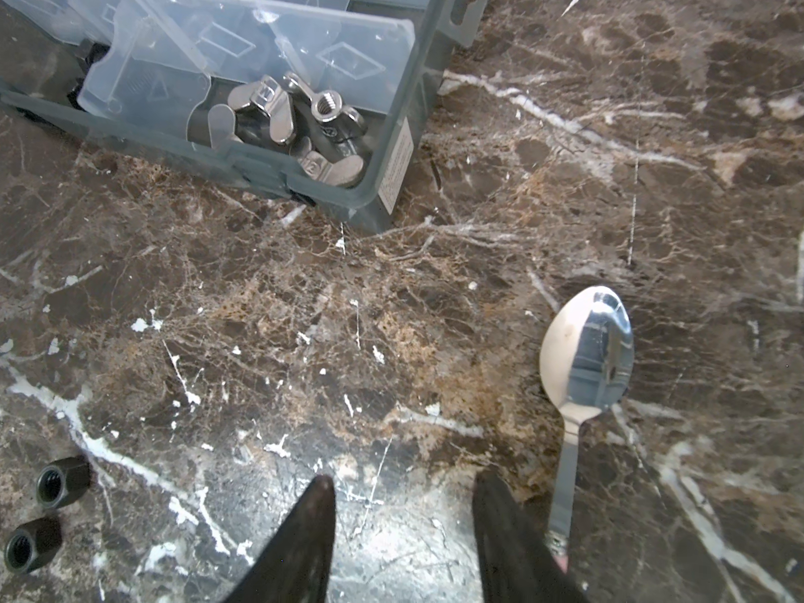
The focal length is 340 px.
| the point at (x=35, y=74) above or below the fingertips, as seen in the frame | above |
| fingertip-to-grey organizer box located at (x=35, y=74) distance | 38 cm |
